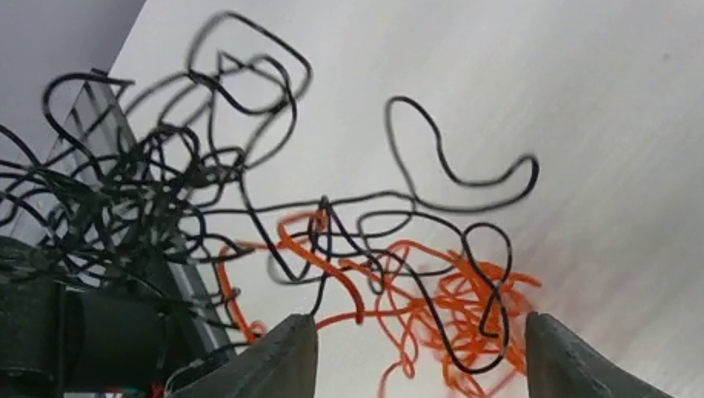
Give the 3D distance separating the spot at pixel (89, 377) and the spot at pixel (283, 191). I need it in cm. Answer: Roughly 16 cm.
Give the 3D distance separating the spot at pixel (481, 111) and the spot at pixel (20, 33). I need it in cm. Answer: Roughly 47 cm.
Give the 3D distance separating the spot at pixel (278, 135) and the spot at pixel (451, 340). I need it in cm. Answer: Roughly 19 cm.
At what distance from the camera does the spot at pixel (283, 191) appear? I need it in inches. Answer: Roughly 16 in.
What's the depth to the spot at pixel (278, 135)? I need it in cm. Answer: Roughly 42 cm.
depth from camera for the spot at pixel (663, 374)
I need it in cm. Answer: Roughly 22 cm.
